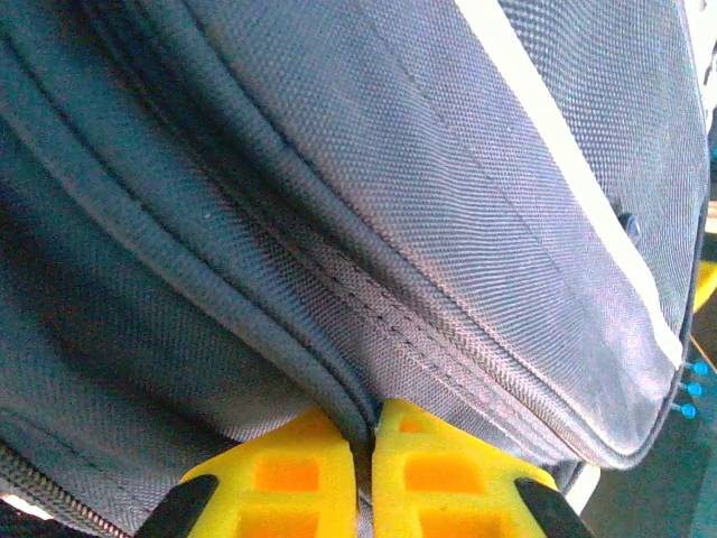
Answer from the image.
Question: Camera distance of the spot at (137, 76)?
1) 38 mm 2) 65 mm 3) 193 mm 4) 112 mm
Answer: 2

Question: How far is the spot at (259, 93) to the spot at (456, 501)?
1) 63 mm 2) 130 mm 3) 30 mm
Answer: 1

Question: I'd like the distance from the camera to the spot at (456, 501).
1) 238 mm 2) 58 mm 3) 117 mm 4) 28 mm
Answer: 2

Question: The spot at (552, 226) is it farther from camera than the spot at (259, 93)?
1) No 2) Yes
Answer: 2

